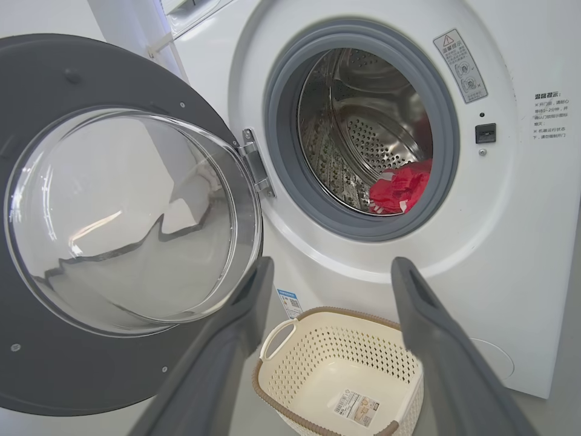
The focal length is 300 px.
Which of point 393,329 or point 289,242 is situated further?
point 289,242

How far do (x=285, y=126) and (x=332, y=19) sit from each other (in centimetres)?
19.7

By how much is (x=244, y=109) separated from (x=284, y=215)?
8.26 inches

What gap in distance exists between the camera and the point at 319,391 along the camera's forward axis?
0.583 meters

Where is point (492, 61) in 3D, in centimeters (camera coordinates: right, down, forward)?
(20.2, -15.8, 27.5)

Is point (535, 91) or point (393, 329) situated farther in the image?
point (393, 329)

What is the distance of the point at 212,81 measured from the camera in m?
0.512

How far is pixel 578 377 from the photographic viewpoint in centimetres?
43.3

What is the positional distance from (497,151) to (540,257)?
0.139m

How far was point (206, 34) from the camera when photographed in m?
0.468

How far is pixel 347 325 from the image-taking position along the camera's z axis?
0.592 m

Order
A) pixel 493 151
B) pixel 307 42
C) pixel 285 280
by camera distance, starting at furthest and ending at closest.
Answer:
pixel 285 280
pixel 307 42
pixel 493 151

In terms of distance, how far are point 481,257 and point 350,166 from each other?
0.455 meters

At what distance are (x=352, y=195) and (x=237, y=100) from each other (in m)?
0.324

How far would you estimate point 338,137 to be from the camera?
779 mm

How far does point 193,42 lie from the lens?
1.606 ft

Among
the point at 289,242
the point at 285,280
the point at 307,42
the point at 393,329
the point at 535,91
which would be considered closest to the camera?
the point at 535,91

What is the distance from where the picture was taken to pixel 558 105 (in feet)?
0.814

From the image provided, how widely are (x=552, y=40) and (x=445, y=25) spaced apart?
101 millimetres

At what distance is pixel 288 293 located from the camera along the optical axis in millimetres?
722

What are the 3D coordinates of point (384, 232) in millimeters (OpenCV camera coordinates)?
(152, 24, 472)

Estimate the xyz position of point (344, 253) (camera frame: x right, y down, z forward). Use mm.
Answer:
(102, 66, 555)
